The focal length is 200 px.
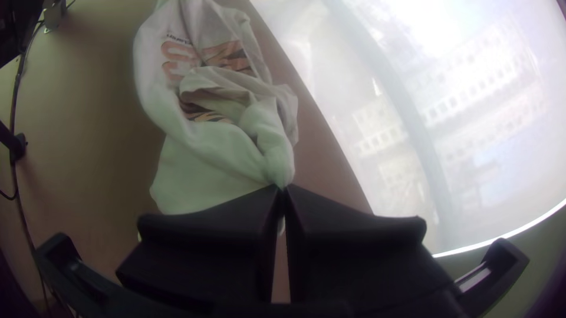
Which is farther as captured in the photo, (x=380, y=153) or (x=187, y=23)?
(x=380, y=153)

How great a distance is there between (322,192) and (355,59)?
514mm

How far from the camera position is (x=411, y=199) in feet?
2.14

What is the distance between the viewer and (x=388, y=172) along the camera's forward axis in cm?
70.3

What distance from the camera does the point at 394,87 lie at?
62.1 centimetres

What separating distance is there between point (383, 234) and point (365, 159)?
78.8cm

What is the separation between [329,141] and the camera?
1.793 ft

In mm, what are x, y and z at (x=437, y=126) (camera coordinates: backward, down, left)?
(-543, -30, -525)

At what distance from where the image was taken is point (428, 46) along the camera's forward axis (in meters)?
0.49

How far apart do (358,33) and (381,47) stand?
4.02 inches

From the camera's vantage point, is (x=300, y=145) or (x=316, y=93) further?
(x=316, y=93)

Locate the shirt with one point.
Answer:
(213, 159)

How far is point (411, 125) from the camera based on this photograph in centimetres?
61.1

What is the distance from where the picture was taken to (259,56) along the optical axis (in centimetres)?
48.9

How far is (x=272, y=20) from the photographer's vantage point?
89.2 cm

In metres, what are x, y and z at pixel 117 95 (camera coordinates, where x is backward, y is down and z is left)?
(-0.269, -0.072, 0.299)

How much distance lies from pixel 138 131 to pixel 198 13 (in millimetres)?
271

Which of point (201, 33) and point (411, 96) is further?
point (411, 96)
